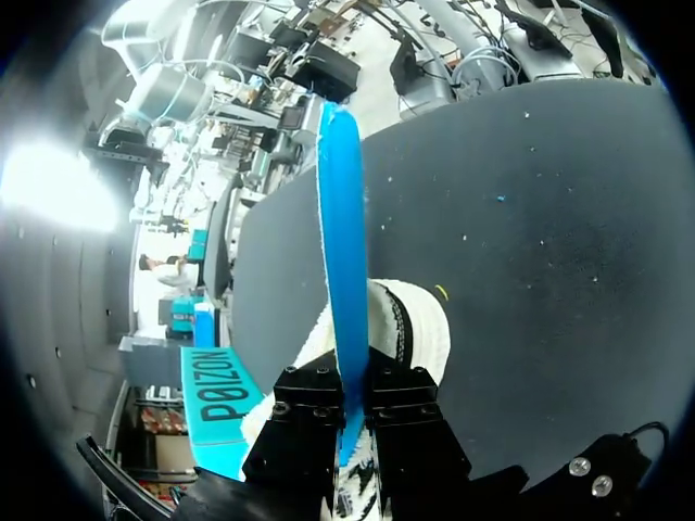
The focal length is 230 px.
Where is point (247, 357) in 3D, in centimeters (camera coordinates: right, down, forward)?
(-23.6, 20.2, 44.1)

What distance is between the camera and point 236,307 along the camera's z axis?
54.8 cm

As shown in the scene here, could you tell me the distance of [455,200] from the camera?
13.8cm

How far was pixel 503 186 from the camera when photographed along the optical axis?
113mm

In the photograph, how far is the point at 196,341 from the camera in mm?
1112

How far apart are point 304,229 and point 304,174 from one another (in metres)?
0.099

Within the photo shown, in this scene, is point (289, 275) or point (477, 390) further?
point (289, 275)

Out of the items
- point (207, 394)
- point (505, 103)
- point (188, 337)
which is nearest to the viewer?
point (505, 103)

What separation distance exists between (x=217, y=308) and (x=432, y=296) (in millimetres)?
1299

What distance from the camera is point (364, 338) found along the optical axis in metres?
0.077

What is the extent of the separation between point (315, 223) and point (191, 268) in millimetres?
3030

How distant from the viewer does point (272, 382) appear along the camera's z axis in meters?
0.326

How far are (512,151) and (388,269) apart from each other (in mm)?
127

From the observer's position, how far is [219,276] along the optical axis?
1079mm

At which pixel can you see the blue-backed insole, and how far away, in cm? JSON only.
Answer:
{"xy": [345, 270], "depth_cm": 6.7}

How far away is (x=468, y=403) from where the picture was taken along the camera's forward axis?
0.364 feet

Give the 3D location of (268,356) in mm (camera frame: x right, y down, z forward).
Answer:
(-141, 149, 342)

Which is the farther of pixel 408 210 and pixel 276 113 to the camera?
pixel 276 113
